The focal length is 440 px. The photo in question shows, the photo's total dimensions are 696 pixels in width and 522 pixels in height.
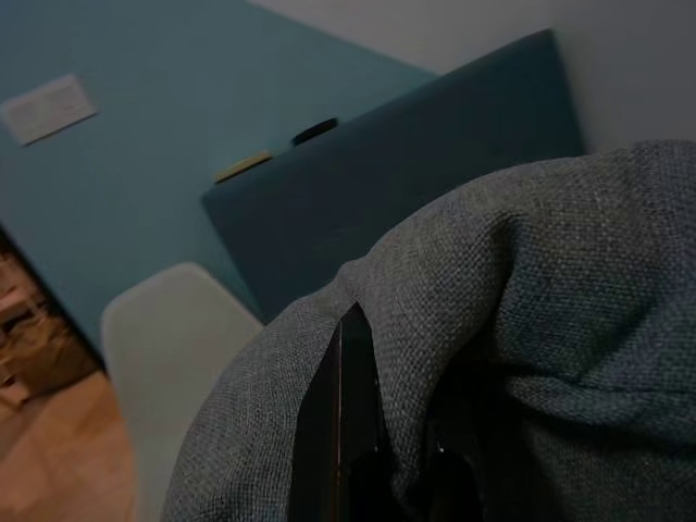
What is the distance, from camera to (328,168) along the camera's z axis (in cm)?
88.1

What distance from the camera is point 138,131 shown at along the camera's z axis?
0.904m

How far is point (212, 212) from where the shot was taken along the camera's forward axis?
34.64 inches

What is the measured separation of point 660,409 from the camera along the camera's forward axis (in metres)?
0.068

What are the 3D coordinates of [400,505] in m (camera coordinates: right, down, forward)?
(0.008, 0.038, 0.067)

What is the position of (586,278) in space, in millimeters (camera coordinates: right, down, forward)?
(39, 4, 70)

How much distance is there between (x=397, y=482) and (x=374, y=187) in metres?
0.856

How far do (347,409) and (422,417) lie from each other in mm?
12

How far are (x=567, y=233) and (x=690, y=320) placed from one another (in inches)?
0.82

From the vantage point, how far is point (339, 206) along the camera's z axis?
35.26 inches

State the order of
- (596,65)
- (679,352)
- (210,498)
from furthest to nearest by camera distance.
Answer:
(596,65)
(210,498)
(679,352)

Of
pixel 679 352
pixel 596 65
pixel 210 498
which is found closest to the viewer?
pixel 679 352

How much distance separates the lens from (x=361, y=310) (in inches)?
3.79

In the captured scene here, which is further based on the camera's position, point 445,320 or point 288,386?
point 288,386

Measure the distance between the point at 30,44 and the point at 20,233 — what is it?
374mm

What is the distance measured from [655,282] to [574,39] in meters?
0.945

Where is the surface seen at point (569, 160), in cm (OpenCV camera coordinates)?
(4.3, -1.8, 8.3)

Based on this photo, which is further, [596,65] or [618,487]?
[596,65]

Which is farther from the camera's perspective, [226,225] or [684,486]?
[226,225]

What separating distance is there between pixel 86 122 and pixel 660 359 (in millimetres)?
1044

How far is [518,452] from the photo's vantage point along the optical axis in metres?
0.086

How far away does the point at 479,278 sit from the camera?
0.073 meters

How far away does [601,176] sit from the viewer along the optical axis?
75 mm
